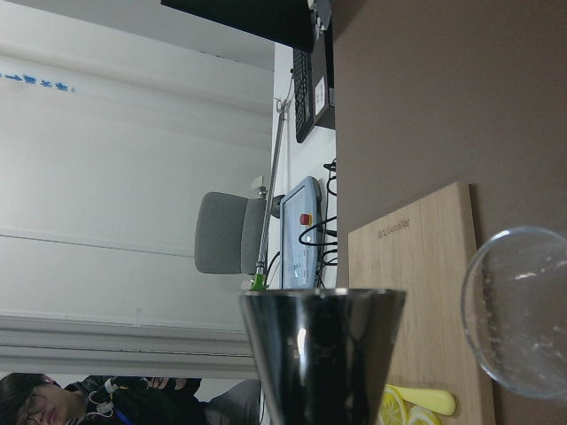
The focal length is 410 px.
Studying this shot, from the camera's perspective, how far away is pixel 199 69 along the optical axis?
231.4 centimetres

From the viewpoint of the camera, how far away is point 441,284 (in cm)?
44.7

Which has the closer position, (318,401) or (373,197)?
(318,401)

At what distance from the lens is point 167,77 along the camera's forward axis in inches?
93.36

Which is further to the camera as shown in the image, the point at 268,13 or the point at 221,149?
the point at 221,149

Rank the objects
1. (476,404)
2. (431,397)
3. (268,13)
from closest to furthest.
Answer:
1. (476,404)
2. (431,397)
3. (268,13)

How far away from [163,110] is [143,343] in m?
2.21

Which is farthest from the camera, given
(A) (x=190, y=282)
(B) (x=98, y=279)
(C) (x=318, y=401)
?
(A) (x=190, y=282)

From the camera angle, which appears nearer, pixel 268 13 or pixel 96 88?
pixel 268 13

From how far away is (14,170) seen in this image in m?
2.31

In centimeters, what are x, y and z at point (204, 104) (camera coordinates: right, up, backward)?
(-49.7, 69.2, -256.9)

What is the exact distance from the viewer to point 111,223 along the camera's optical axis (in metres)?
2.43

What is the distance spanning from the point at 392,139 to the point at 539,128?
0.24m

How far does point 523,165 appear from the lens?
1.278 feet

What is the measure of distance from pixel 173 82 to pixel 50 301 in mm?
1399

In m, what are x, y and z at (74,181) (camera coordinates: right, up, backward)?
(-1.224, 0.199, -2.410)

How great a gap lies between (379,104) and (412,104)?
0.09m

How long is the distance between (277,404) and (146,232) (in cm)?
249.7

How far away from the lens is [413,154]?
0.55m

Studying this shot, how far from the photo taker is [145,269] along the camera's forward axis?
8.023 feet

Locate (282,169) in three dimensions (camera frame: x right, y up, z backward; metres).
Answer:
(-0.006, 0.153, -1.384)

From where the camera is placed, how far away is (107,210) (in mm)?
2440

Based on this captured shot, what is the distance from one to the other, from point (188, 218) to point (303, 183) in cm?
164.6
